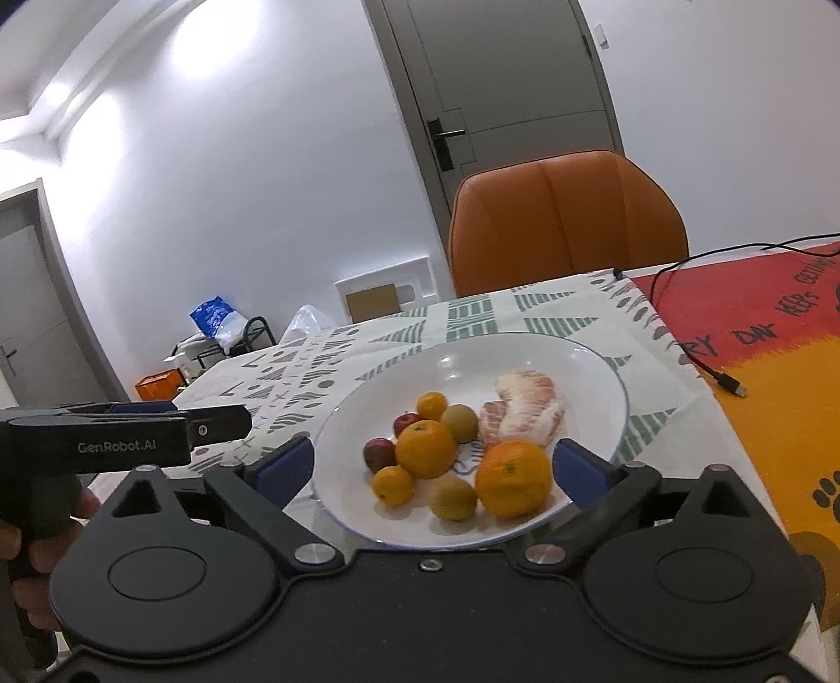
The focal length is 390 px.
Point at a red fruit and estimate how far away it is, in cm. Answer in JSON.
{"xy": [377, 451], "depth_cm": 25.1}
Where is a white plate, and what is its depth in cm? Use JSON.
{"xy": [465, 368], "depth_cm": 31.9}
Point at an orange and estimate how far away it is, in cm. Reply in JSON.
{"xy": [514, 477], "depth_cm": 18.2}
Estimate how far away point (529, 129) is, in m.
1.410
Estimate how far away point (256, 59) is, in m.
1.336
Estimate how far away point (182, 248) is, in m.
1.808
